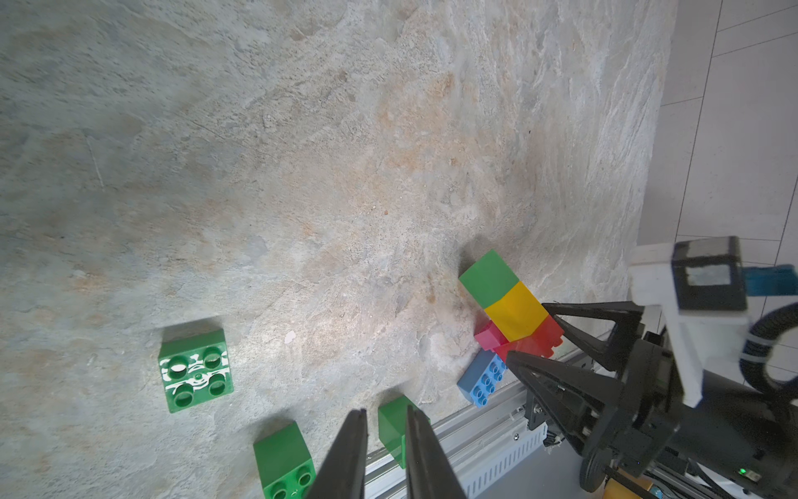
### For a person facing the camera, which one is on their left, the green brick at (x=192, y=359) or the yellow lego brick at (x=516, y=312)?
the yellow lego brick

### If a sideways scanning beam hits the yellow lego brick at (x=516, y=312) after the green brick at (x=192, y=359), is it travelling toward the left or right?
right

